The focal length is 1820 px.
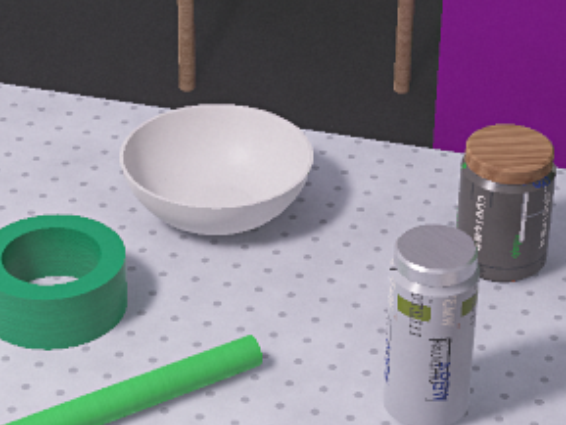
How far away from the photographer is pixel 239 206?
1.480m

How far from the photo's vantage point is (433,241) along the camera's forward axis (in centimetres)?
128.7

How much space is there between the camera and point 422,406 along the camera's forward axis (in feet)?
4.343

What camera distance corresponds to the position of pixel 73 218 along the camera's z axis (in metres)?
1.478

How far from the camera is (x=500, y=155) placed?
144.4cm

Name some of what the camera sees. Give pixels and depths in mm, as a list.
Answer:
- bowl [216, 167]: 1611 mm
- jar [431, 326]: 1282 mm

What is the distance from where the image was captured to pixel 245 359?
1381 mm

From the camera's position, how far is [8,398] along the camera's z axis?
1.371 meters
